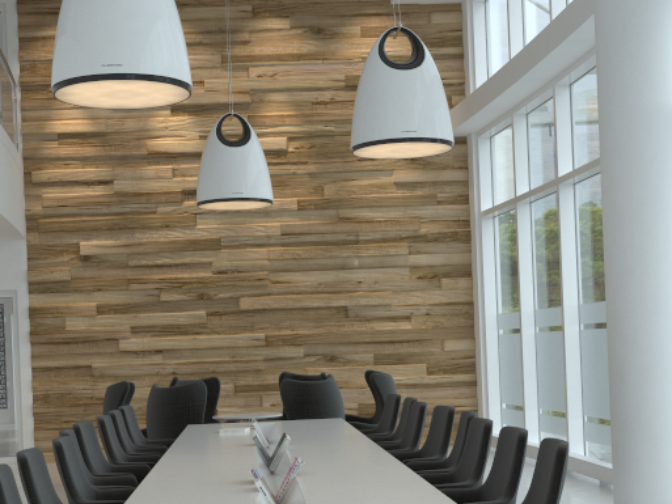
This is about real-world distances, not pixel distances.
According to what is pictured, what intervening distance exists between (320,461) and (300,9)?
10.4 meters

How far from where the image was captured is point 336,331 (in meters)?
16.0

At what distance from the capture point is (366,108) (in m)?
9.75

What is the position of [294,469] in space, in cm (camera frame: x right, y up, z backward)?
(-23, -120, -633)

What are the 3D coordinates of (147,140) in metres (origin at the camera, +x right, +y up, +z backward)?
(-2.60, 1.53, -16.17)

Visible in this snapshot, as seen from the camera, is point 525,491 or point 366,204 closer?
point 525,491

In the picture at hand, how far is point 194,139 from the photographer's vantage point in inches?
638

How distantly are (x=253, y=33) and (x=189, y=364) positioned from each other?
4.67 metres

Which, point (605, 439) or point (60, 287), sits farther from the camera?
point (60, 287)

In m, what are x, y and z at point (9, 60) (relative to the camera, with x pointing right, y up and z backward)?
(-4.49, 2.62, -16.22)

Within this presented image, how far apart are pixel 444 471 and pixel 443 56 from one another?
995cm

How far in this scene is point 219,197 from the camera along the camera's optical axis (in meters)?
12.9

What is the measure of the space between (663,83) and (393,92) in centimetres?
213

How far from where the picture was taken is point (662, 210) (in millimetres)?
8779

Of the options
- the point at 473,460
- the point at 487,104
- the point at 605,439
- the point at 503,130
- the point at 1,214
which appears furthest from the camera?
the point at 503,130

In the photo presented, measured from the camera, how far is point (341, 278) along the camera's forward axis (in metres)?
16.1

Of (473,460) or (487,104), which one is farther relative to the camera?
(487,104)

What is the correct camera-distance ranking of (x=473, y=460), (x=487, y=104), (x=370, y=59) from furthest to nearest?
1. (x=487, y=104)
2. (x=370, y=59)
3. (x=473, y=460)

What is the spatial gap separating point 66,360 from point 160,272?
1770 mm

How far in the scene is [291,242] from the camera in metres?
16.1

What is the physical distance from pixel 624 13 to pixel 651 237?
1.70 metres

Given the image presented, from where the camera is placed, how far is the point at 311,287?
52.8ft

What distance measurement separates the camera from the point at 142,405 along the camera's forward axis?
52.1ft
